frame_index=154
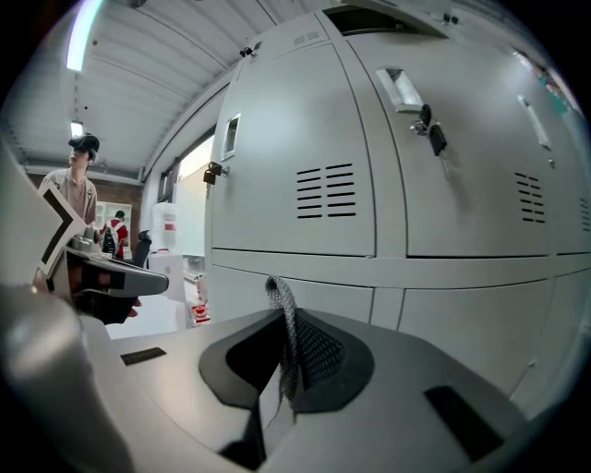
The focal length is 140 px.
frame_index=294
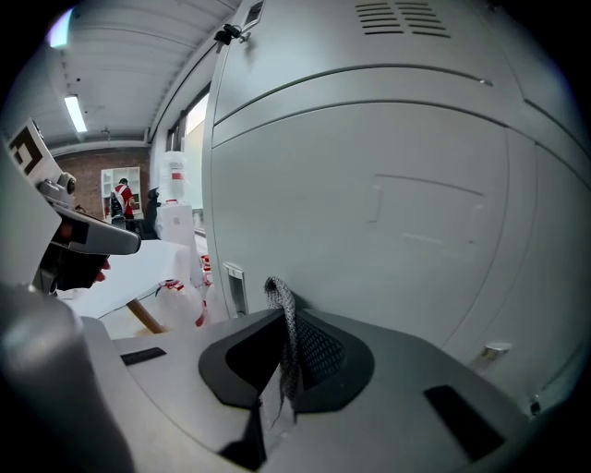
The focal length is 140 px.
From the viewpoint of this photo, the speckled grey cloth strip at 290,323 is 4 inches away.
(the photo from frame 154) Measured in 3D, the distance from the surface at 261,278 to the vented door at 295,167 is 6 inches.
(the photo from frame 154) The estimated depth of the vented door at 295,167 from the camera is 7 inches.
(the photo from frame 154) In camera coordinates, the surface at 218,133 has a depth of 10 inches.
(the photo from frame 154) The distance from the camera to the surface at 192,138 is 72 inches.
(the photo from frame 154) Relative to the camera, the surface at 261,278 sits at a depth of 7 inches.
